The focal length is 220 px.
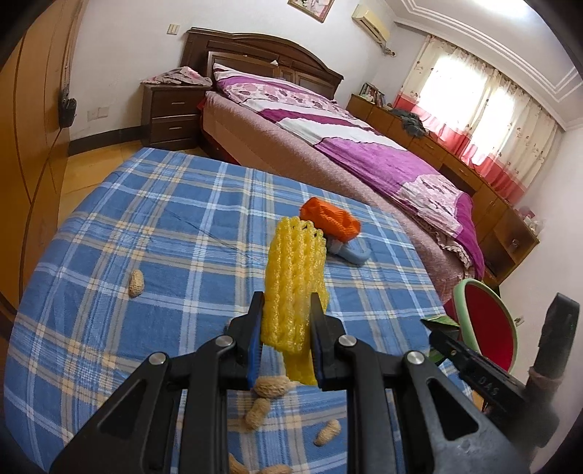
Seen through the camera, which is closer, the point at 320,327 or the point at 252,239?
the point at 320,327

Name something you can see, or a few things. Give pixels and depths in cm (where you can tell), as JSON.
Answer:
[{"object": "checked tablecloth", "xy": [175, 226], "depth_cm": 24.1}, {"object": "yellow foam net sleeve", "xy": [292, 277]}]

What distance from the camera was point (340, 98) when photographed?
2777 millimetres

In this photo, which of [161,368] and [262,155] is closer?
[161,368]

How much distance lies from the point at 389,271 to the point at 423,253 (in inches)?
18.96

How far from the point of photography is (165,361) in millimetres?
60

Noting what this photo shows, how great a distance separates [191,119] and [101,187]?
1445 mm

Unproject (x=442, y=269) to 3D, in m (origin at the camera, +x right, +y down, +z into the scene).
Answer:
(0.541, 0.101, 0.651)

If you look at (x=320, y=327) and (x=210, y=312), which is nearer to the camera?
(x=320, y=327)

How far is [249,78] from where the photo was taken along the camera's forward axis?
1441mm

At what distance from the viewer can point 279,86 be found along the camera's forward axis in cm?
165.1

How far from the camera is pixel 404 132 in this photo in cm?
254.9

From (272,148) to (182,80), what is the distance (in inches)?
36.78

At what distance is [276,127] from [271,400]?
3.763 feet

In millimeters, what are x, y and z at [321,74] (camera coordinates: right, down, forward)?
(390, -2021, 2142)

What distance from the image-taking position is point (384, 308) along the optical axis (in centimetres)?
26.4

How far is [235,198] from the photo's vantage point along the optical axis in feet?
1.045

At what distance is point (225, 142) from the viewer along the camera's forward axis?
50.28 inches
